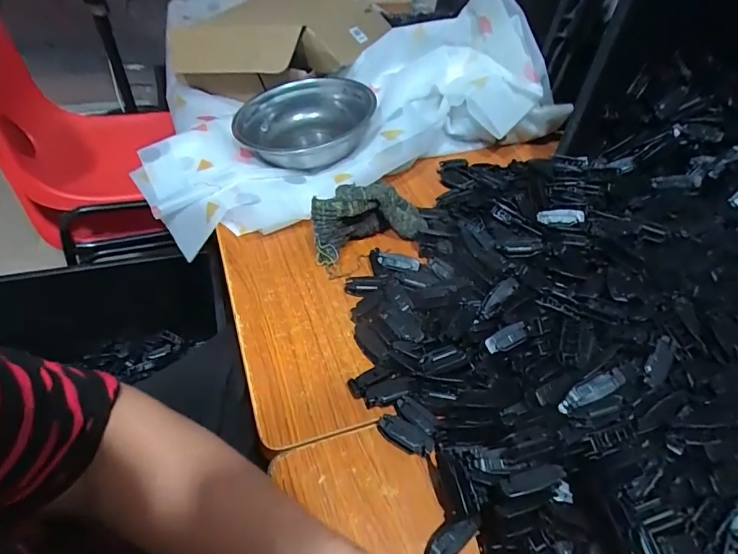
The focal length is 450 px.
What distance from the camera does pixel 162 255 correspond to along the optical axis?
2.916 feet

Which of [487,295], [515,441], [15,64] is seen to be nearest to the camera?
[515,441]

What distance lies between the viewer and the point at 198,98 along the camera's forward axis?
0.76 metres

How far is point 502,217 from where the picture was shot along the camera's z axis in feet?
1.77

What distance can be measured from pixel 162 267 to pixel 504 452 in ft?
2.52

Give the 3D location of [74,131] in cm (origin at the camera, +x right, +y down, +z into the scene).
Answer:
(-64.1, -31.7, 97.5)

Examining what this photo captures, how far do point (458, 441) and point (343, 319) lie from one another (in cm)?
16.8

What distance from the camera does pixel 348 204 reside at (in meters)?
0.50

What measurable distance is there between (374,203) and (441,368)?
209 mm

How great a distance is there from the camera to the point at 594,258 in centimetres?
46.4

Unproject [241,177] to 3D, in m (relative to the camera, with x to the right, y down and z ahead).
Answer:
(-0.166, -0.131, 0.586)

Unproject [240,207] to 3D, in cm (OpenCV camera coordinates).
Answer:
(-15.4, -8.3, 53.4)

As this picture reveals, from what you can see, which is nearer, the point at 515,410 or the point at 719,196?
the point at 515,410

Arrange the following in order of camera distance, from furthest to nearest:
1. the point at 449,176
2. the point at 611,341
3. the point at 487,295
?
1. the point at 449,176
2. the point at 487,295
3. the point at 611,341

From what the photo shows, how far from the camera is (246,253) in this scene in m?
0.53

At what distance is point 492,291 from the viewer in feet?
1.45

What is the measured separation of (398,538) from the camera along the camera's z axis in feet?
1.11

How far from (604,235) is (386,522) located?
354 millimetres

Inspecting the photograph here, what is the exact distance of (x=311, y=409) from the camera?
400 mm

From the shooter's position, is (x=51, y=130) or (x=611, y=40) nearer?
(x=611, y=40)

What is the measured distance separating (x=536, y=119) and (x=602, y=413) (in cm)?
52.9

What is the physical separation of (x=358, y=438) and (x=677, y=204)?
442 mm

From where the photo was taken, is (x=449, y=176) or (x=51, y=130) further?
(x=51, y=130)
